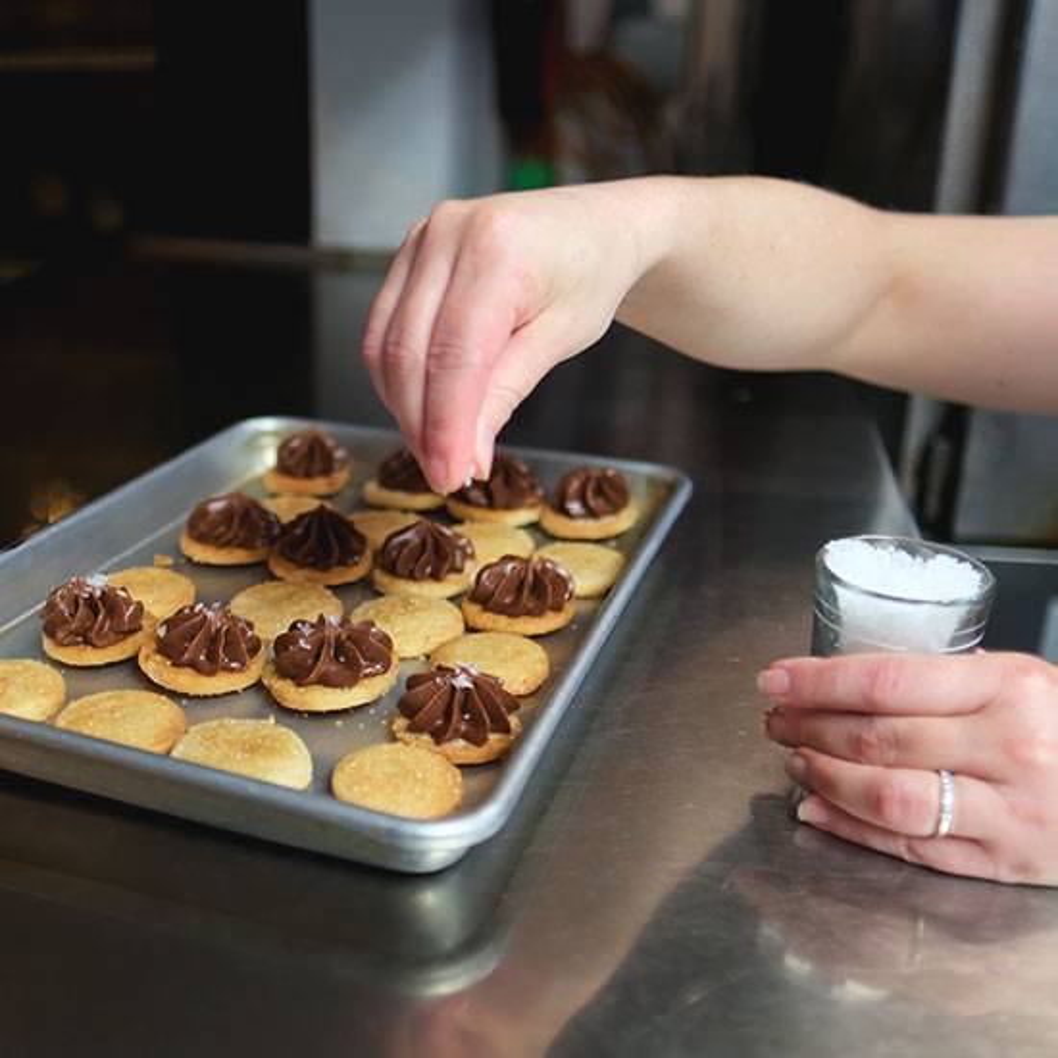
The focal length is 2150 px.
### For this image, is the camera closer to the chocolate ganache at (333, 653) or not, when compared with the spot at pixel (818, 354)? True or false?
True

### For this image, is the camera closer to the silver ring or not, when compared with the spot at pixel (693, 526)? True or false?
True

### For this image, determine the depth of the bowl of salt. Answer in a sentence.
Seen from the camera, the bowl of salt lies at a depth of 27.2 inches.

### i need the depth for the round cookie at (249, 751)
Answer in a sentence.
The photo places the round cookie at (249, 751) at a depth of 27.9 inches.

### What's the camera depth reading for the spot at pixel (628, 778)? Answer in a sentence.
The estimated depth of the spot at pixel (628, 778) from the camera is 28.4 inches.

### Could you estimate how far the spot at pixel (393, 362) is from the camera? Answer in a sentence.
The distance from the camera to the spot at pixel (393, 362) is 28.4 inches.

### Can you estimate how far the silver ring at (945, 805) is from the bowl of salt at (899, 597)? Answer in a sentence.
distance from the bowl of salt at (899, 597) to the silver ring at (945, 805) is roughly 2.8 inches

